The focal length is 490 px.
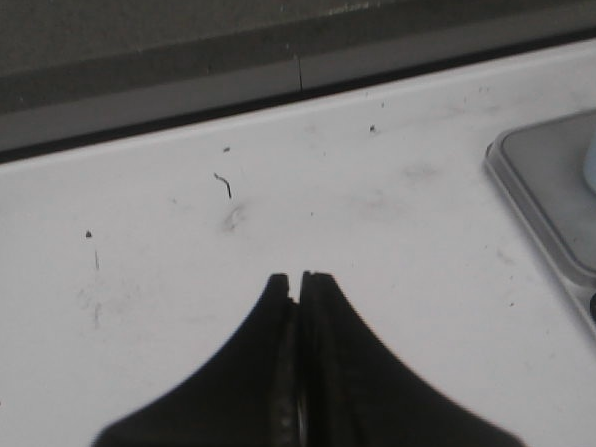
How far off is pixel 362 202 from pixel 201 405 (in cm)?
37.4

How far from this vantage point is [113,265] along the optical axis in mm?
415

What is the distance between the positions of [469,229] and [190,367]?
0.244m

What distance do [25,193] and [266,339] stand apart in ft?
1.507

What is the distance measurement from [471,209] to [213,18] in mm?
290

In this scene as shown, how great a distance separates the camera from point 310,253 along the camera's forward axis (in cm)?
40.6

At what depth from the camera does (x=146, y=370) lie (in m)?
0.359

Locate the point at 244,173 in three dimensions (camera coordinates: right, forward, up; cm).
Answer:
(-5.1, 46.4, 4.8)

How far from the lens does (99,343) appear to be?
0.375 meters

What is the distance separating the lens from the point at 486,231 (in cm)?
40.4

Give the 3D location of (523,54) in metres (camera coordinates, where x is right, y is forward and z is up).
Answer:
(0.247, 0.528, 0.185)

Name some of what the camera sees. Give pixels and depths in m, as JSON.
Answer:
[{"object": "scale", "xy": [558, 194], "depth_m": 0.374}]

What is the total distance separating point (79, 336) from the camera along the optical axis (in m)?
0.379

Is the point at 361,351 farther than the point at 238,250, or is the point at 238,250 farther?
the point at 238,250

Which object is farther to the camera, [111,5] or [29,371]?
[111,5]

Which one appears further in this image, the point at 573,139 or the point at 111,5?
the point at 111,5

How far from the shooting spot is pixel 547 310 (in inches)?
14.17

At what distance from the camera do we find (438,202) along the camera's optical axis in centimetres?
42.4
